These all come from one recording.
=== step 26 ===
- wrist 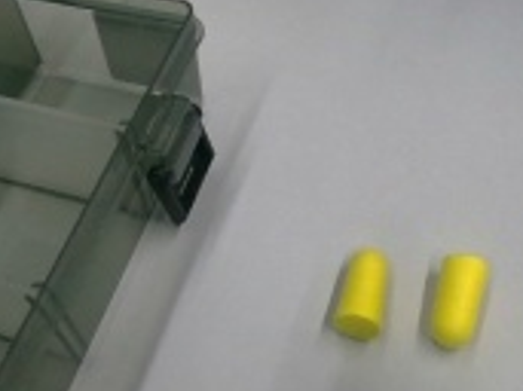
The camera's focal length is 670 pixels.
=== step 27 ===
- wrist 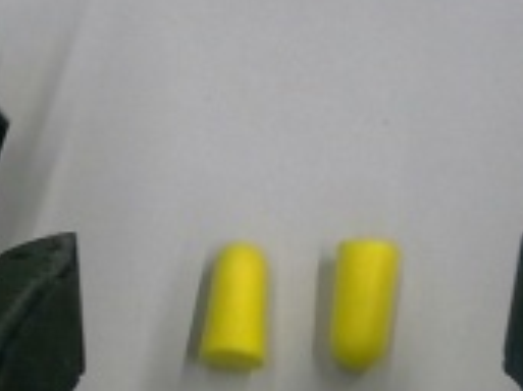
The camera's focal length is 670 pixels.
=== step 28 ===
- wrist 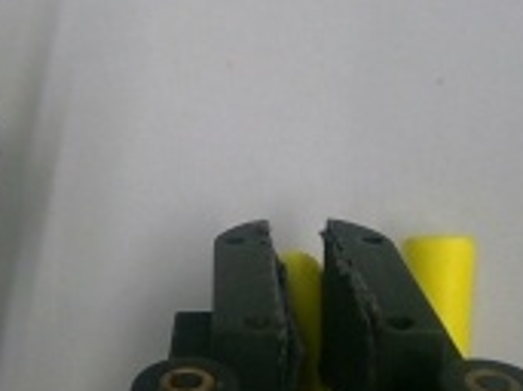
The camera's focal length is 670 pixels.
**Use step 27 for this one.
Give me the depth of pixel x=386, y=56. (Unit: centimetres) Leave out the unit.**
17.1

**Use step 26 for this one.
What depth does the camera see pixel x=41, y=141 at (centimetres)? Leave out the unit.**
18.6

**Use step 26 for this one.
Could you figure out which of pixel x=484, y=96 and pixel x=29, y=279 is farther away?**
pixel x=484, y=96

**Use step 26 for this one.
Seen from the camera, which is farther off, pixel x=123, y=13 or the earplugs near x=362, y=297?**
pixel x=123, y=13

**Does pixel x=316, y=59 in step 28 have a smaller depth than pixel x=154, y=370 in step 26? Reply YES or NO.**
YES

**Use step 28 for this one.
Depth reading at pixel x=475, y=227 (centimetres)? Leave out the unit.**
13.0

